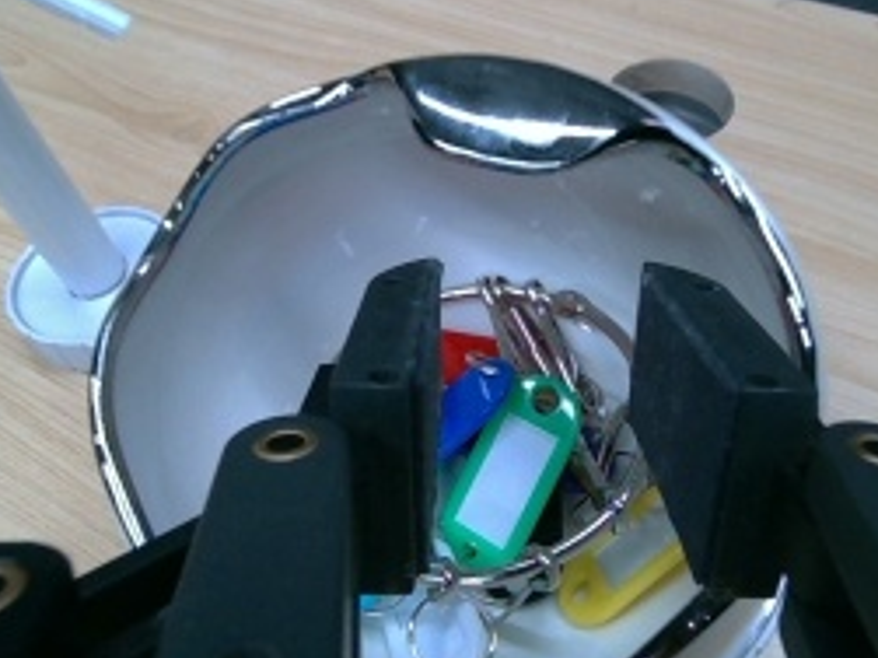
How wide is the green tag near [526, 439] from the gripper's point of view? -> about 2.0 cm
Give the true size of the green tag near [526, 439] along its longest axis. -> about 4.7 cm
